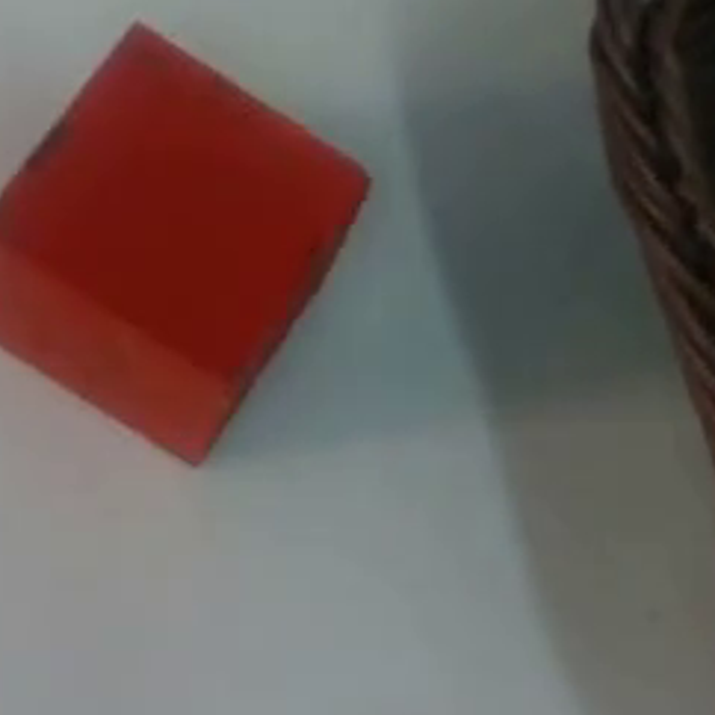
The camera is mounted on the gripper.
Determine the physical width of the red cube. 51 mm
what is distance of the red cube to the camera 304 mm
